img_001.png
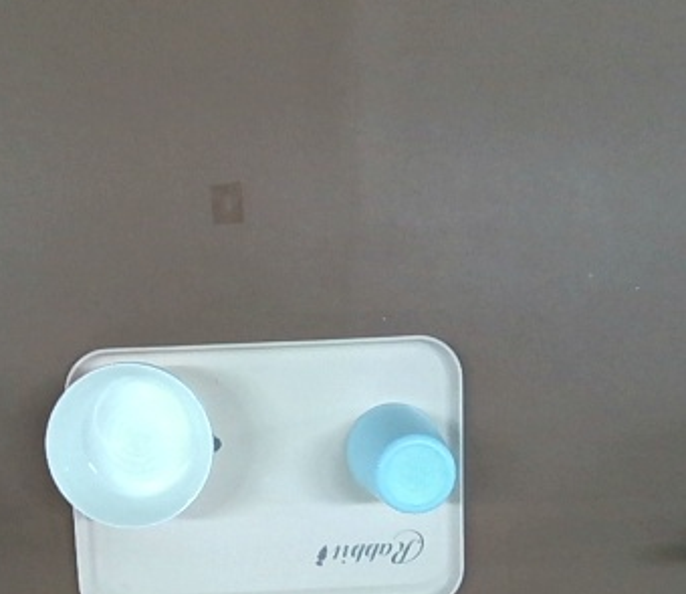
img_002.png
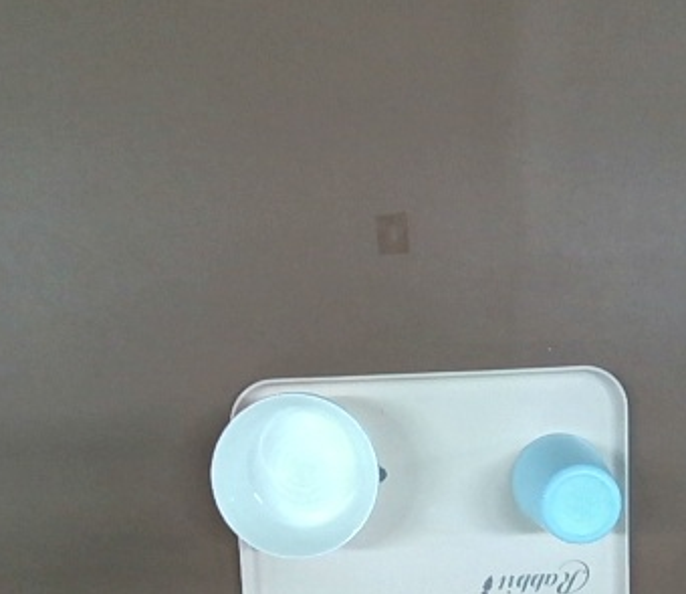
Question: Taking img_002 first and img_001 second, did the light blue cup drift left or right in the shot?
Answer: left

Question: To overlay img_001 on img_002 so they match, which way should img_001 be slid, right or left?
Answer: right

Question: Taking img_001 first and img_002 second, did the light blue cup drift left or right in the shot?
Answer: right

